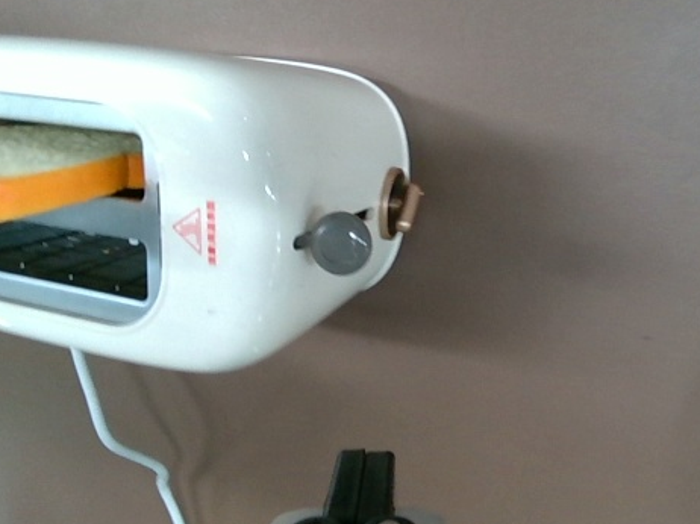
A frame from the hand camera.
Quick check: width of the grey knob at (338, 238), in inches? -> Roughly 0.9 inches.
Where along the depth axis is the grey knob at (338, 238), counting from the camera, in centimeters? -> The grey knob at (338, 238) sits about 21.9 centimeters away.
